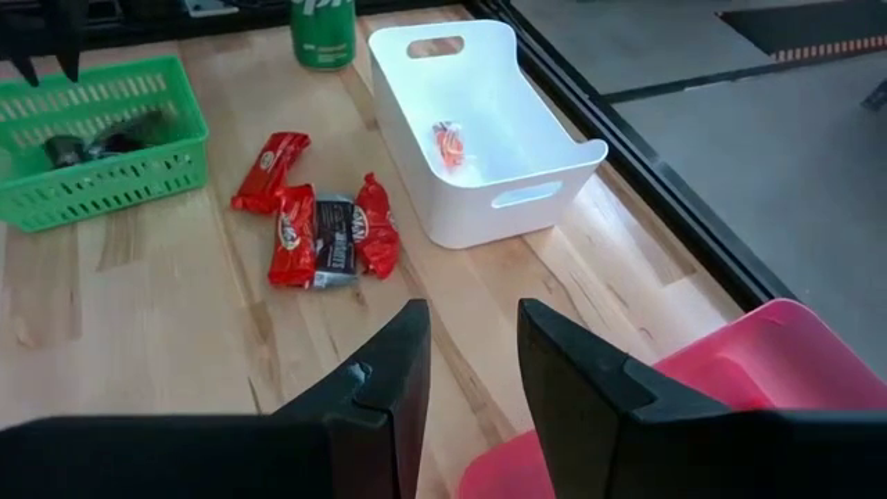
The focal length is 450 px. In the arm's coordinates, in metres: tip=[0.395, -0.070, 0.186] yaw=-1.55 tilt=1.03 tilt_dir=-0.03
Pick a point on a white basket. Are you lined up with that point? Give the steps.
White basket: at (477, 124)
Where the gripper would land, going straight down: (430, 483)
Offset right in the image ≈ 0.041 m
Offset up in the image ≈ 0.317 m
Image right, in the arm's axes = (cos(yaw), sin(yaw)) = (cos(-1.55), sin(-1.55)) = (0.021, -1.000)
Image up, in the arm's axes = (-sin(yaw), cos(yaw)) = (1.000, 0.021)
Move = offset right · image right + offset up · image up = 0.041 · (0.021, -1.000) + 0.317 · (1.000, 0.021) = (0.318, -0.034) m
Target = tip + move = (0.395, -0.070) + (0.318, -0.034) = (0.713, -0.104) m
Length of the move = √(0.318² + (-0.034)²) = 0.320 m
Lined up (within 0.02 m)? 0.320 ≥ 0.02, so no
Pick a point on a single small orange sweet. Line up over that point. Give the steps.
Single small orange sweet: at (449, 143)
Where the gripper would land, going straight down: (430, 483)
Offset right in the image ≈ 0.012 m
Offset up in the image ≈ 0.265 m
Image right, in the arm's axes = (cos(yaw), sin(yaw)) = (cos(-1.55), sin(-1.55)) = (0.021, -1.000)
Image up, in the arm's axes = (-sin(yaw), cos(yaw)) = (1.000, 0.021)
Move = offset right · image right + offset up · image up = 0.012 · (0.021, -1.000) + 0.265 · (1.000, 0.021) = (0.265, -0.006) m
Target = tip + move = (0.395, -0.070) + (0.265, -0.006) = (0.660, -0.076) m
Length of the move = √(0.265² + (-0.006)²) = 0.265 m
Lined up already (within 0.02 m)? 0.265 ≥ 0.02, so no
